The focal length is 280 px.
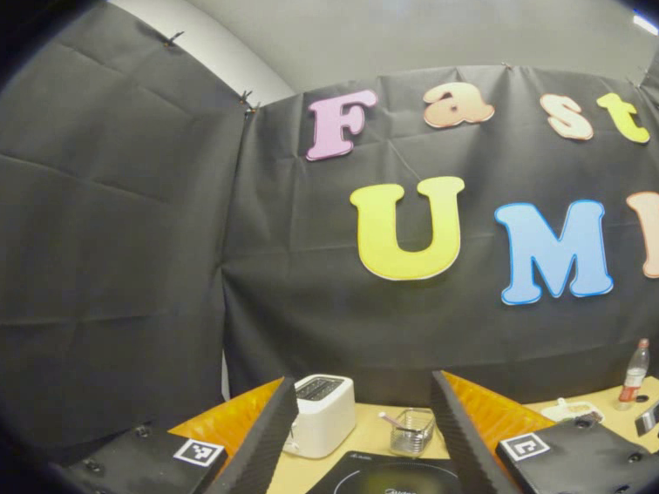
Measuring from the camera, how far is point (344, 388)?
1.935ft

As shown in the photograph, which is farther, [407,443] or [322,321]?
[322,321]

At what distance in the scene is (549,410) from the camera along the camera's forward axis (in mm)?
447

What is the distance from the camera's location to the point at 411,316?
0.758 m

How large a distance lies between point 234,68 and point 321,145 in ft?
5.743

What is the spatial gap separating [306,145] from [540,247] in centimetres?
94.4

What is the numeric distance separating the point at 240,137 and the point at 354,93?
1.913 feet

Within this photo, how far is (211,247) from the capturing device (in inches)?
38.47

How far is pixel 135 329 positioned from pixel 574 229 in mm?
1342

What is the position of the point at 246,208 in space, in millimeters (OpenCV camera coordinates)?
(-333, -174, 1071)

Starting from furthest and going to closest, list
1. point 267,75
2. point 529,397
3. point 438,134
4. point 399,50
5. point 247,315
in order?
point 267,75 > point 399,50 > point 247,315 > point 438,134 > point 529,397

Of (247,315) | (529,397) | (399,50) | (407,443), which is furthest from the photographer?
(399,50)

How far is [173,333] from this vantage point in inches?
29.48

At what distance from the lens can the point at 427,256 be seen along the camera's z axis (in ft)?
2.524

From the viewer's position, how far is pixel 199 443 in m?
0.066

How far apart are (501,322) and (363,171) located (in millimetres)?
712

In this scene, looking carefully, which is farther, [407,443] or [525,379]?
[525,379]

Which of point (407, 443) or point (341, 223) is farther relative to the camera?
point (341, 223)

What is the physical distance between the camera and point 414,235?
80.9 centimetres

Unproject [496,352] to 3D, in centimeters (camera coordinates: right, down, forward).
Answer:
(46.6, 33.7, 63.3)

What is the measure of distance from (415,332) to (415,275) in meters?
0.189

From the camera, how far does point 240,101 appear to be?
127.2 centimetres

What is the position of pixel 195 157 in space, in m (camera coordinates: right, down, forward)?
(-0.536, -0.405, 0.969)
